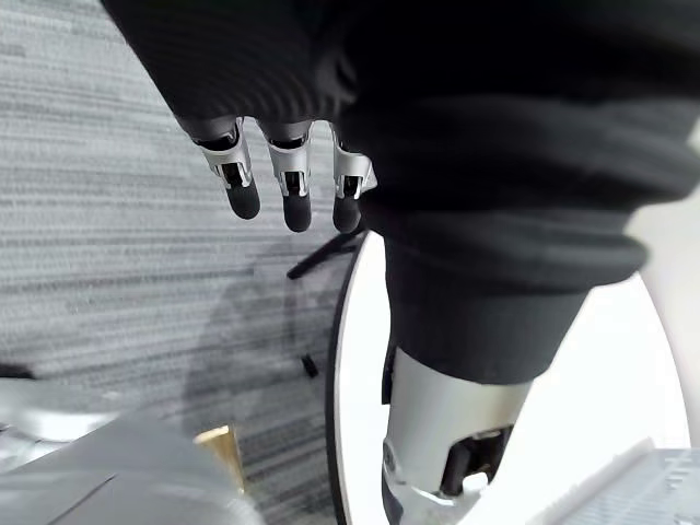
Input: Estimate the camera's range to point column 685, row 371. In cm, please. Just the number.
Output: 70.3
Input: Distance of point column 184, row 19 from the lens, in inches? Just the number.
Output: 2.4
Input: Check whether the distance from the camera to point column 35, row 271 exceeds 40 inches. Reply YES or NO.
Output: NO
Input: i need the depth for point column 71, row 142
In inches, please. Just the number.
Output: 22.5
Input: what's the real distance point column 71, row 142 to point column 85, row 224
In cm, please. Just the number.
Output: 15.2
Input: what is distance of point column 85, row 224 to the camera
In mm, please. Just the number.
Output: 551
